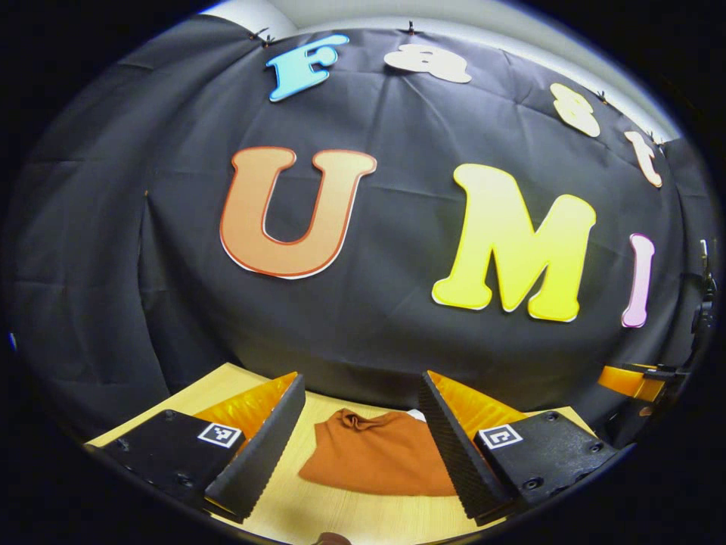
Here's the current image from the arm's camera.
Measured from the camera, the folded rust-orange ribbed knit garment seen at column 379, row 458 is 0.322 meters away.
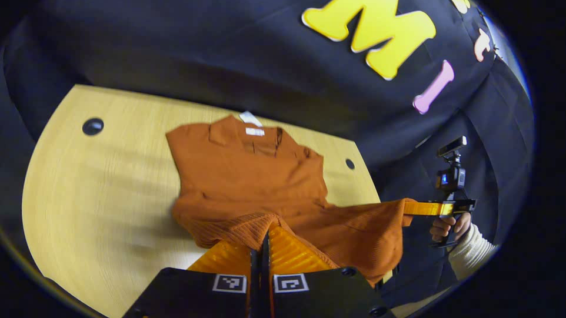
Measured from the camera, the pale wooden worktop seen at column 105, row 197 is 0.229 meters away.
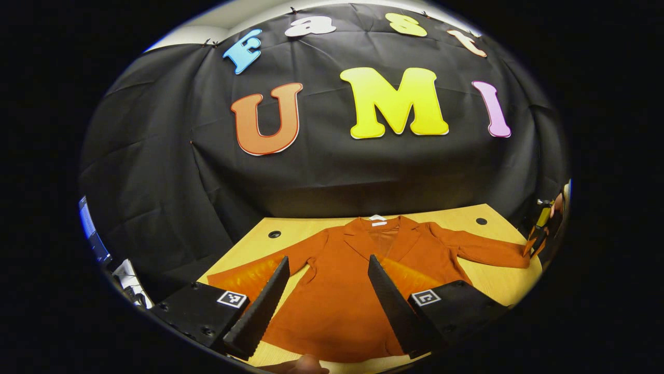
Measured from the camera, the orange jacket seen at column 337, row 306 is 0.265 meters away.
